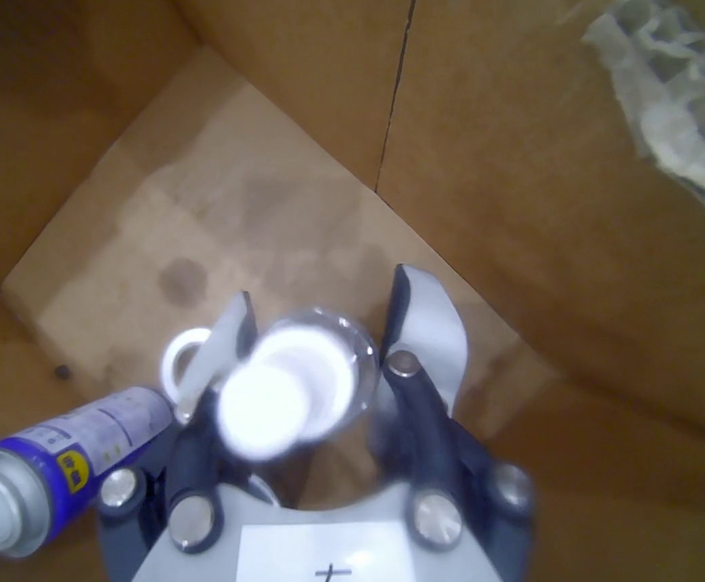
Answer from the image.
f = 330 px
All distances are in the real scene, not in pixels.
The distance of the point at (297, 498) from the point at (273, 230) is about 161 mm.
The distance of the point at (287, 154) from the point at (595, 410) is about 197 mm.
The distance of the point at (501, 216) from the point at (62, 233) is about 249 mm.
